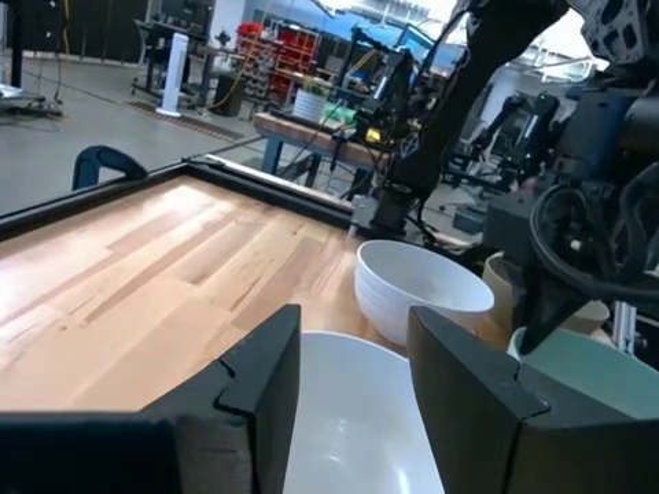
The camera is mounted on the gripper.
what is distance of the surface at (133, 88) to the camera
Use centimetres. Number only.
546.8

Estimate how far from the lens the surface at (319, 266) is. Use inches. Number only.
23.3

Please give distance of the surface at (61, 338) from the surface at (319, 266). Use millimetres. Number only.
327

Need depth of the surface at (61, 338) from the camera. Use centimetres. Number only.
32.7

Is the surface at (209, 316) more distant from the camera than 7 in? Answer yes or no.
yes

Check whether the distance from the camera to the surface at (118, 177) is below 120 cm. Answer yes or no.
yes

